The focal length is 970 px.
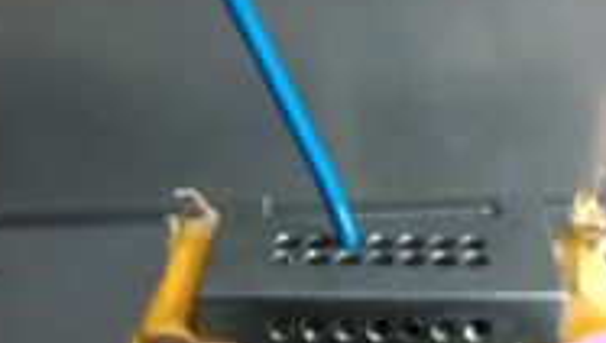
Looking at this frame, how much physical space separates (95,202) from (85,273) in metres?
0.020

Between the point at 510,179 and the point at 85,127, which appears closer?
the point at 510,179

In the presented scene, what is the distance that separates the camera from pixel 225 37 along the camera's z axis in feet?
0.788

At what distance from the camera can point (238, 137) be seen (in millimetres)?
244

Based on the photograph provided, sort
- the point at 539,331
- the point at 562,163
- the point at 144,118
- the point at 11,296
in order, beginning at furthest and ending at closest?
1. the point at 11,296
2. the point at 144,118
3. the point at 562,163
4. the point at 539,331

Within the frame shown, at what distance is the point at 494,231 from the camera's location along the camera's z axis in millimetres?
118

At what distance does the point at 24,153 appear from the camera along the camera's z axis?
0.263 m

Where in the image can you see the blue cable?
(257,27)

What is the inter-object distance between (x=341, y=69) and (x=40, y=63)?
0.080m

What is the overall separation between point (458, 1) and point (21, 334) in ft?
0.495

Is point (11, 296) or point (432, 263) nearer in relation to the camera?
point (432, 263)

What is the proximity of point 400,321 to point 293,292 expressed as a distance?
0.013 meters

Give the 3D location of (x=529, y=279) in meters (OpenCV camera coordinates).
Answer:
(0.026, 0.012, 0.109)

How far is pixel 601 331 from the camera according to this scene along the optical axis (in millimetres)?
109

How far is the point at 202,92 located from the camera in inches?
9.64

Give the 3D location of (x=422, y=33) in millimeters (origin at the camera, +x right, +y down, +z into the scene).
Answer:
(28, -32, 226)

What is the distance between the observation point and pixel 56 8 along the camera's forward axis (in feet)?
0.825

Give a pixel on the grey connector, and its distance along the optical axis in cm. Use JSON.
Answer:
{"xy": [374, 296], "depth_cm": 10.8}

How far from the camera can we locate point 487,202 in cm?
22.9
